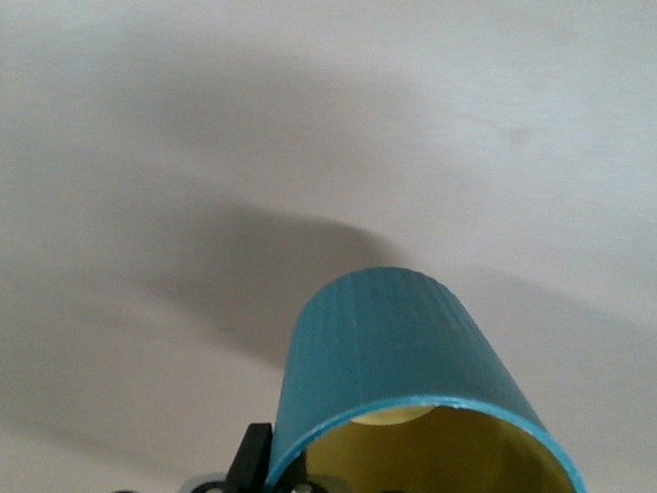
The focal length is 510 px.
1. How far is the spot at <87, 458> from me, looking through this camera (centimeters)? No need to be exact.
About 32 cm.
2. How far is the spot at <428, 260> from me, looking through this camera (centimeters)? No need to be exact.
About 27 cm.
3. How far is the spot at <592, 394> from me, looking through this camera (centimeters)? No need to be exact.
About 28 cm.
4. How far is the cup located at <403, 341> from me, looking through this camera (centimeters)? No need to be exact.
About 13 cm.
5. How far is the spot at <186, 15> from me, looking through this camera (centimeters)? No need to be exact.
About 25 cm.
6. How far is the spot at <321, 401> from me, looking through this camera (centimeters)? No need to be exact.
About 12 cm.
